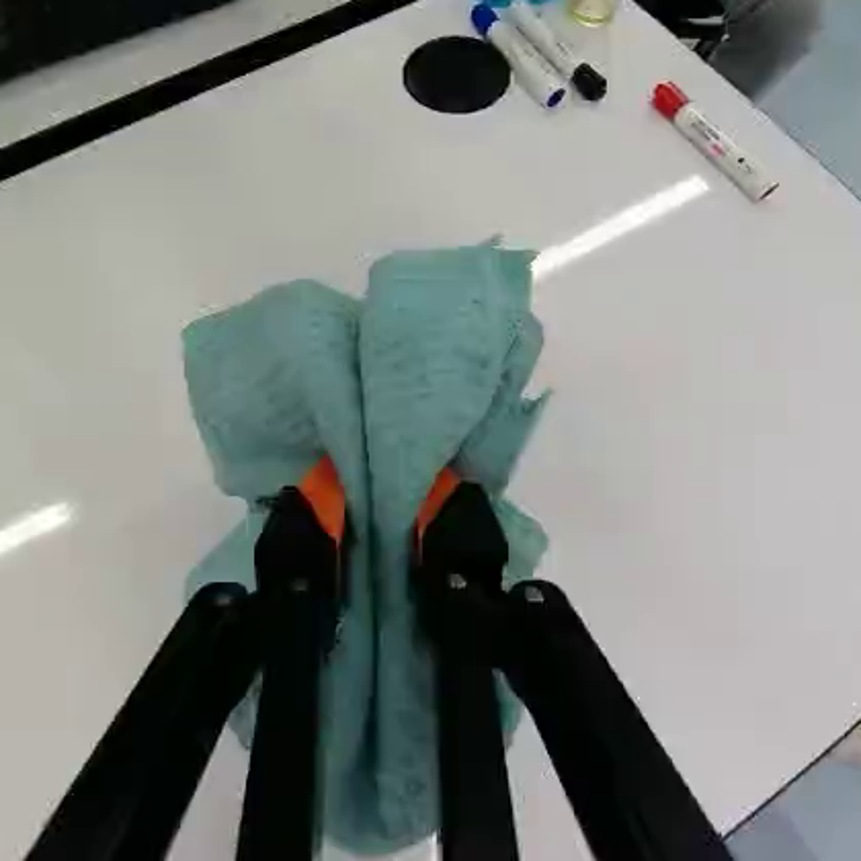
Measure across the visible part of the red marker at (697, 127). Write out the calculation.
Actual span ~ 12.2 cm
Endpoints: (656, 87), (768, 196)
Apparent span = sqrt((768 - 656)**2 + (196 - 87)**2) = 156 px
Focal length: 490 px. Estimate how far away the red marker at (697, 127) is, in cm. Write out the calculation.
Distance = focal length * actual span / apparent span = 490 * 12.2 / 156 = 38.3 cm
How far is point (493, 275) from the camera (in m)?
0.147
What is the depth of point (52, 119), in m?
0.404
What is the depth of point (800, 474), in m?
0.297
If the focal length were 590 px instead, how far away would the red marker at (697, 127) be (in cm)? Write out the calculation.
Distance = focal length * actual span / apparent span = 590 * 12.2 / 156 = 46.1 cm
